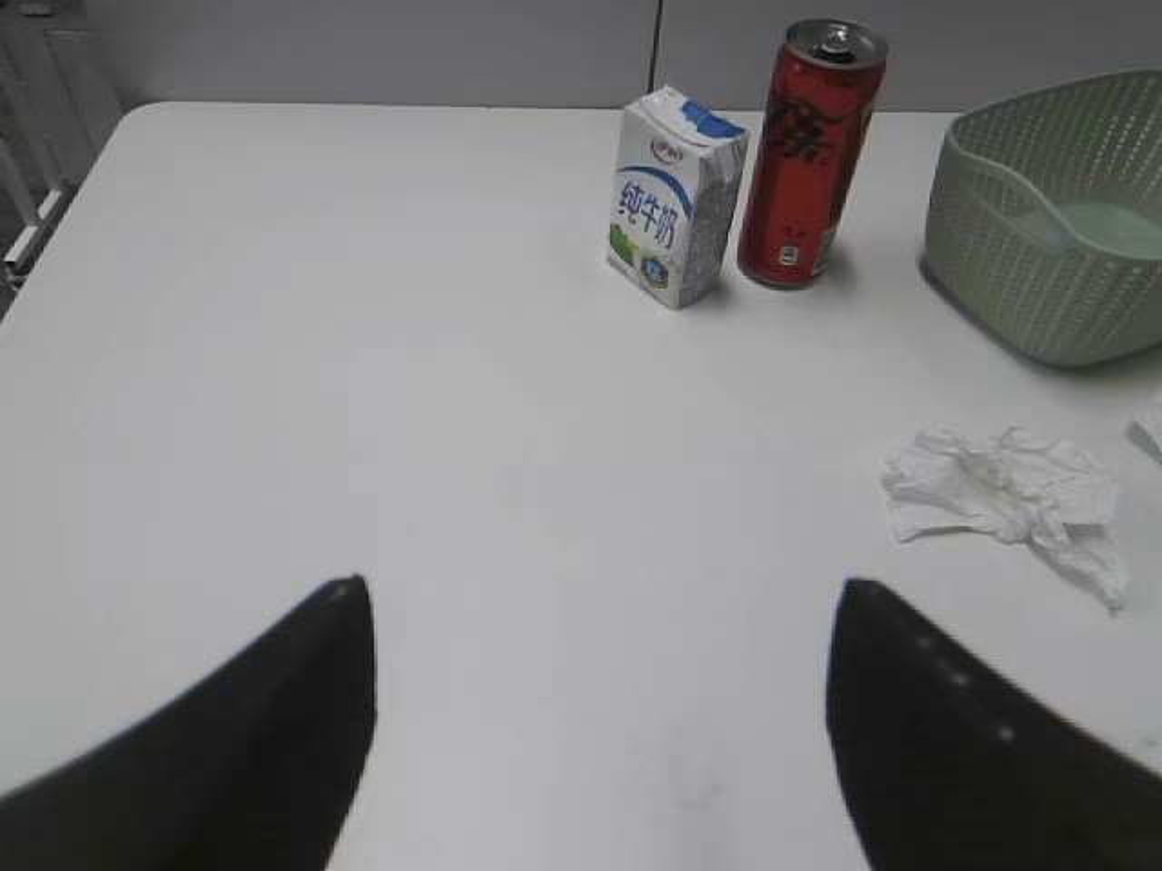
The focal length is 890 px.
**A hand reaching in from which edge of the photo is more likely to knock the basket located at column 1043, row 236, left or right? Answer in JSON.**
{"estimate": "right"}

**Looking at a transparency of this image from its reverse side, is the paper located at column 1014, row 489 to the right or left? Answer in JSON.**
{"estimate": "left"}

